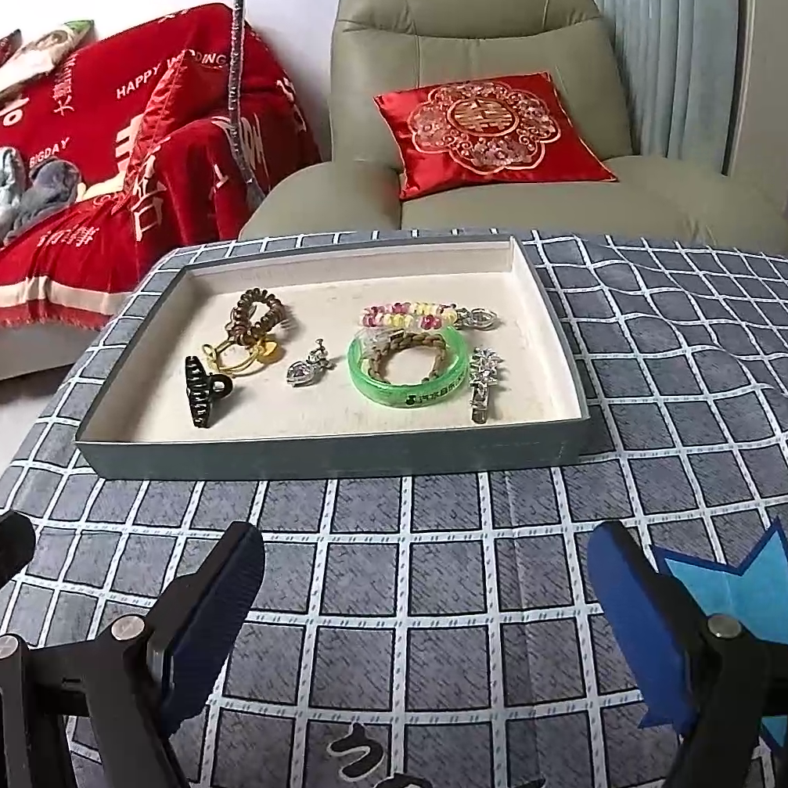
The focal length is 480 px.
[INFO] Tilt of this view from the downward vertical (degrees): 47
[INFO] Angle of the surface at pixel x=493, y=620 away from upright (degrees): 90
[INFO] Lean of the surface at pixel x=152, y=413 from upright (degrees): 89
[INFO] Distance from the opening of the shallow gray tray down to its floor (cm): 3.0
